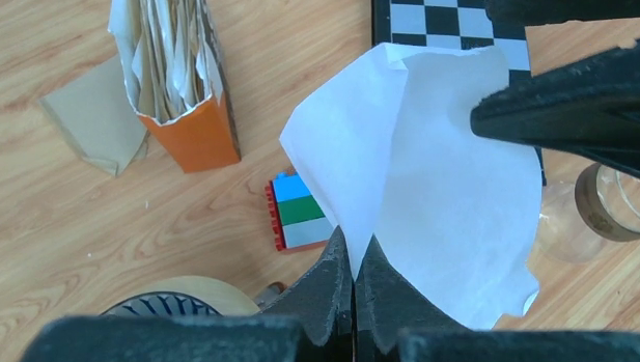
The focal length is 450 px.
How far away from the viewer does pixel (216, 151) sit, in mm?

405 millimetres

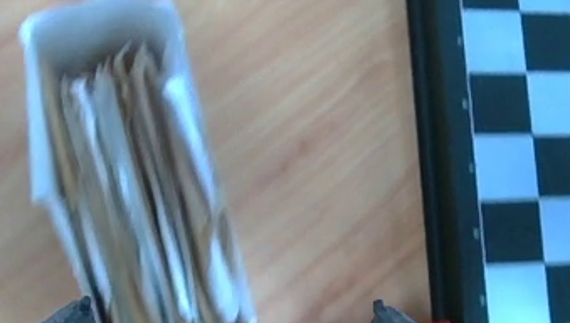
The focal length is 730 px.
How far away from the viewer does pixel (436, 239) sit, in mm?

420 millimetres

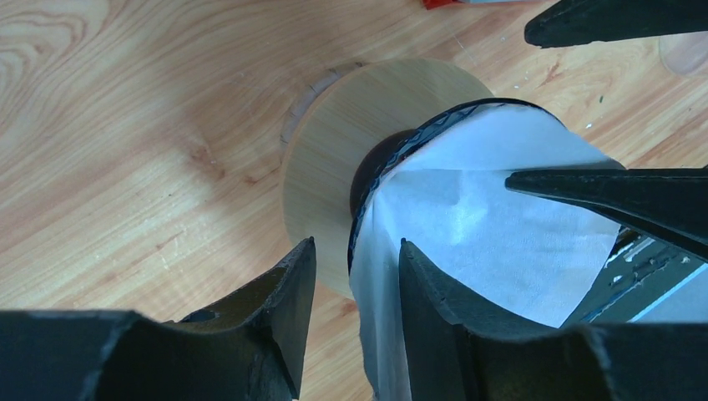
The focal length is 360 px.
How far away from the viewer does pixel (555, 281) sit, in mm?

156 millimetres

